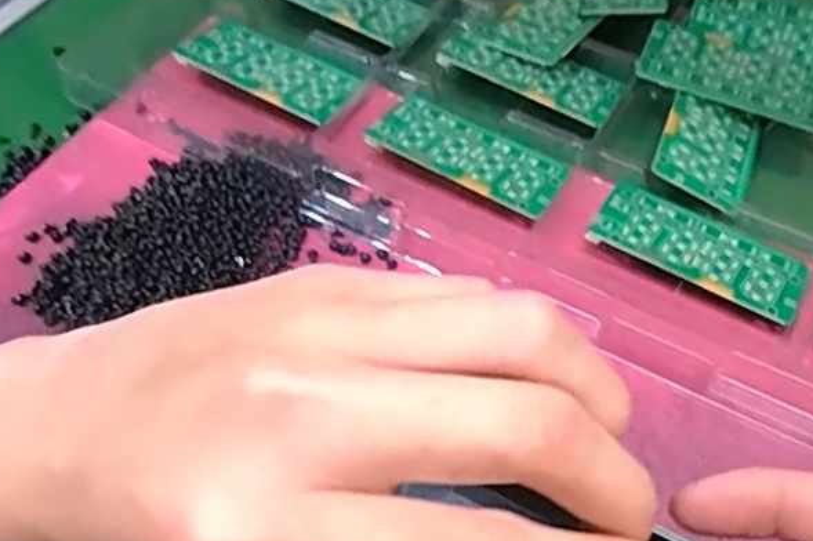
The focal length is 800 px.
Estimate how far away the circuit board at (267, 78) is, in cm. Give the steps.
Edge pixels: (195, 34), (345, 105)
Physical size ~ 8.6 cm
Size in pixels = sqrt((345 - 195)**2 + (105 - 34)**2) = 166 px
Depth = focal length * physical size / size in pixels = 800 * 8.6 / 166 = 41.4 cm
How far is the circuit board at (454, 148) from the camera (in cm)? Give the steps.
Edge pixels: (385, 113), (556, 196)
Physical size ~ 9.2 cm
Size in pixels = sqrt((556 - 385)**2 + (196 - 113)**2) = 190 px
Depth = focal length * physical size / size in pixels = 800 * 9.2 / 190 = 38.7 cm
